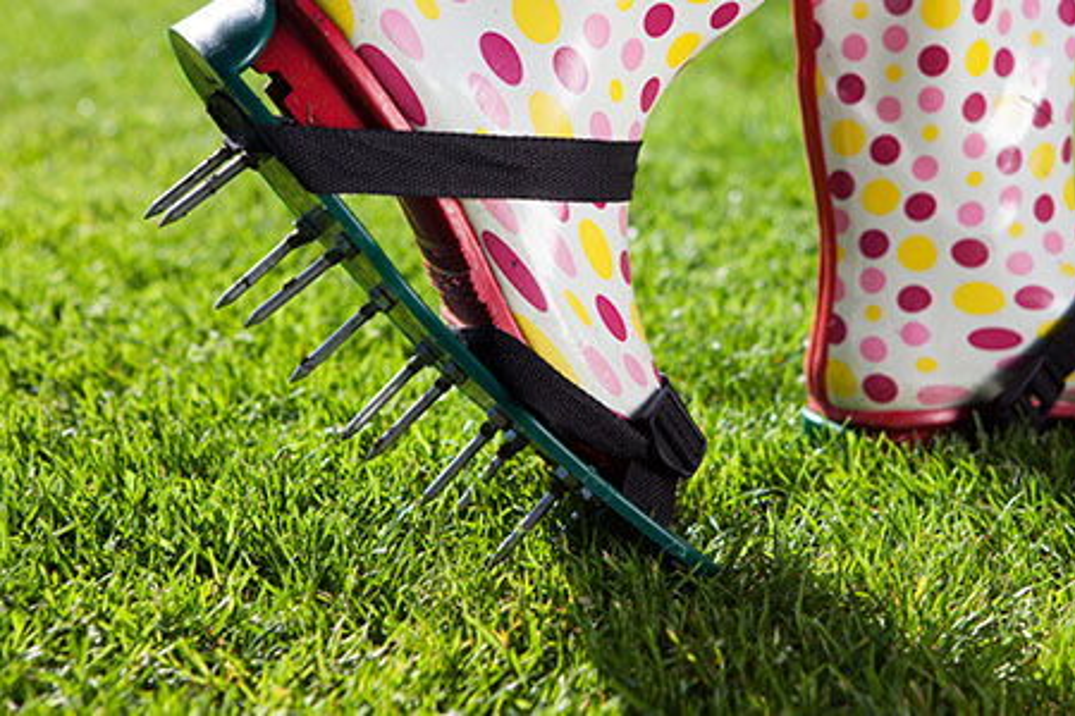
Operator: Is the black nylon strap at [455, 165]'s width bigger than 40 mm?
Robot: No.
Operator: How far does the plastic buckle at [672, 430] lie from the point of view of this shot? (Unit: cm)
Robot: 82.1 cm, roughly.
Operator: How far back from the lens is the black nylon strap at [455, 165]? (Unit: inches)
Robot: 29.2 in or so.
